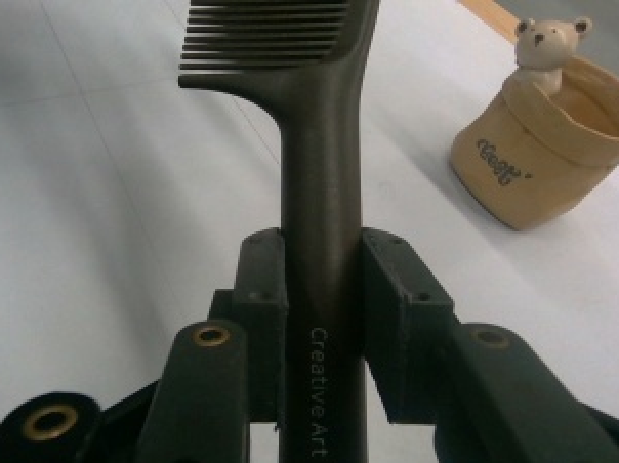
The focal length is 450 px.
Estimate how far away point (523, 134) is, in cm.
24.2
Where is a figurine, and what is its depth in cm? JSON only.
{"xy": [548, 41], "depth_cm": 22.0}
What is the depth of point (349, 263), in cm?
9.1
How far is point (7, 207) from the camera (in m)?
0.227
